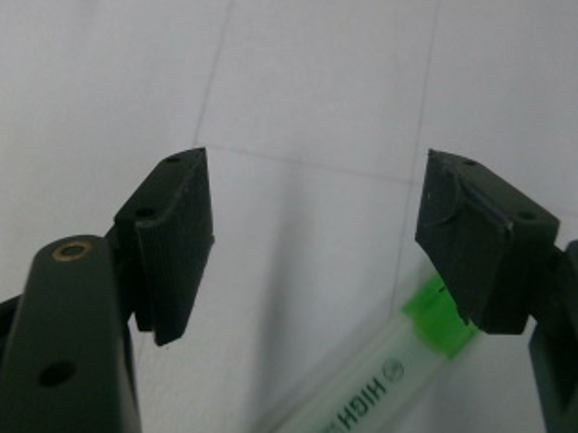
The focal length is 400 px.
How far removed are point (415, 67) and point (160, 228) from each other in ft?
0.488

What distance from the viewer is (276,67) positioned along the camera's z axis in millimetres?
182

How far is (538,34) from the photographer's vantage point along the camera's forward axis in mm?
184

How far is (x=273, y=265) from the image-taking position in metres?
0.166

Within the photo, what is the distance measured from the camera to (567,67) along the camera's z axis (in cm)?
18.0

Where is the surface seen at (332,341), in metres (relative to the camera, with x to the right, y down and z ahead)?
(0.017, 0.050, 0.159)

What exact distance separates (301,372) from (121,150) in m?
0.122

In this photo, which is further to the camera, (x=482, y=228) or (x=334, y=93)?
(x=334, y=93)

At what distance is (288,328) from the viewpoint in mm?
160

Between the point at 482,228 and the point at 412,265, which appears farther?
the point at 412,265

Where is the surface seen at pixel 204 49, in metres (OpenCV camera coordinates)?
(-0.039, -0.078, 0.185)

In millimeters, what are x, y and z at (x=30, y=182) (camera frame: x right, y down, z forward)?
(-114, -15, 175)

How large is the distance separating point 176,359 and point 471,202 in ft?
0.411

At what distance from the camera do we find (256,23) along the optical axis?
18.6cm

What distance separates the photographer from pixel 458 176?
0.315ft

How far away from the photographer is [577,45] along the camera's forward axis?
0.599 ft

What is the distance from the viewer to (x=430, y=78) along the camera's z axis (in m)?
0.180

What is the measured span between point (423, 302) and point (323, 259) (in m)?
0.042

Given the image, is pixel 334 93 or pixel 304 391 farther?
pixel 334 93

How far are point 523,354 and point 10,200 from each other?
222 millimetres

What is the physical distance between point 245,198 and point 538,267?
0.116 meters

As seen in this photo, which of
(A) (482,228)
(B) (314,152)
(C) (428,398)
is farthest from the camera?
(B) (314,152)

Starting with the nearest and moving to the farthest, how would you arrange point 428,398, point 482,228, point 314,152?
point 482,228, point 428,398, point 314,152
